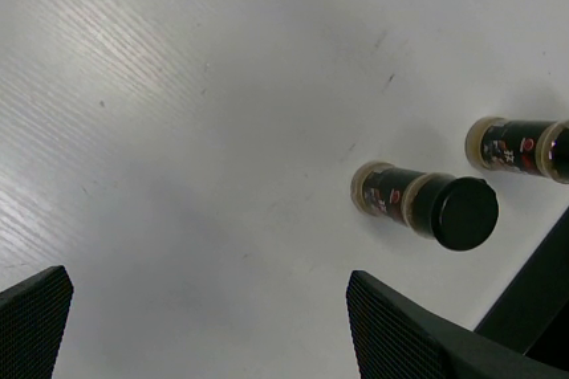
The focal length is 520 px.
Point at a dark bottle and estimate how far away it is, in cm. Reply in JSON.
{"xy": [450, 211], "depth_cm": 27.2}
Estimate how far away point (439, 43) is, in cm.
35.9
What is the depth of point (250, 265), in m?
0.363
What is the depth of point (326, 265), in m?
0.375
